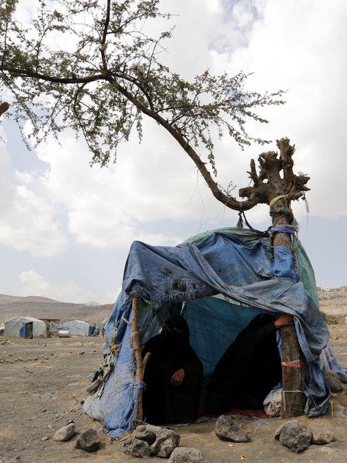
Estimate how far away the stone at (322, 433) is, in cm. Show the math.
Endpoints: (310, 434), (334, 434)
True size ≈ 23.5 cm
Size in the image = 334 - 310 = 24 px
Focal length ≈ 390 px
Depth = focal length × true size / size in the image = 390 × 23.5 / 24 = 381.9 cm
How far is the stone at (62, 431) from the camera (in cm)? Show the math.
Endpoints: (52, 438), (75, 426)
True size ≈ 29.7 cm
Size in the image = √((75 - 52)² + (438 - 426)²) = 26 px
Depth = focal length × true size / size in the image = 390 × 29.7 / 26 = 445.5 cm
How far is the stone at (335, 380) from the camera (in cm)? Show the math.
Endpoints: (329, 369), (336, 393)
True size ≈ 36.4 cm
Size in the image = √((336 - 329)² + (393 - 369)²) = 25 px
Depth = focal length × true size / size in the image = 390 × 36.4 / 25 = 567.8 cm
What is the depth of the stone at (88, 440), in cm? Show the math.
Endpoints: (74, 444), (101, 444)
True size ≈ 27.8 cm
Size in the image = 101 - 74 = 27 px
Depth = focal length × true size / size in the image = 390 × 27.8 / 27 = 401.6 cm
